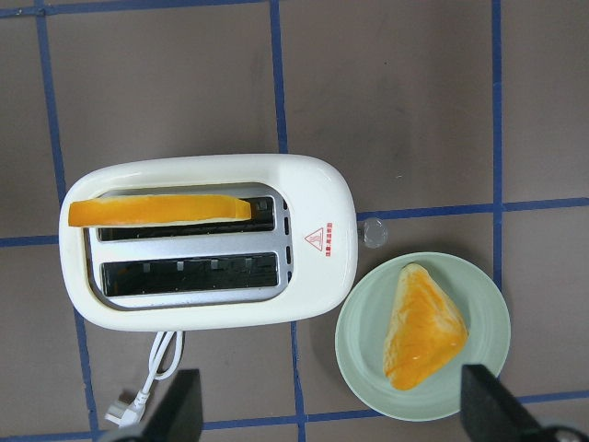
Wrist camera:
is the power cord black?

No, it's white.

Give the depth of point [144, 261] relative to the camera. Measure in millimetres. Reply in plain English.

It's 318 mm away.

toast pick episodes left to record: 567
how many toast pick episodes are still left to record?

There are 567 episodes left to record.

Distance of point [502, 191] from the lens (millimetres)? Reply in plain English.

482 mm or so.

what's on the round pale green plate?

A triangular orange and cream piece that looks like bread.

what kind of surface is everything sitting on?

Brown tiles with blue lines.

